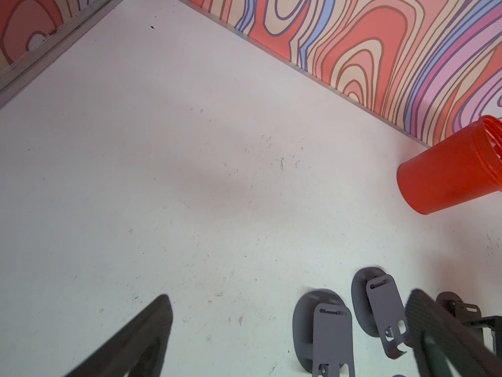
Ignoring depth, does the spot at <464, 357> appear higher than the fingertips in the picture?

No

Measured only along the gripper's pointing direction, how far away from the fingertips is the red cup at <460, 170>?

25.8 cm

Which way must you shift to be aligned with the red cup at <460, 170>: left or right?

Right

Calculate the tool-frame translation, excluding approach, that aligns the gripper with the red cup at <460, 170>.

28.0 cm to the right, 5.9 cm down

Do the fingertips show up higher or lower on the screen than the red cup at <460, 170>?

Lower

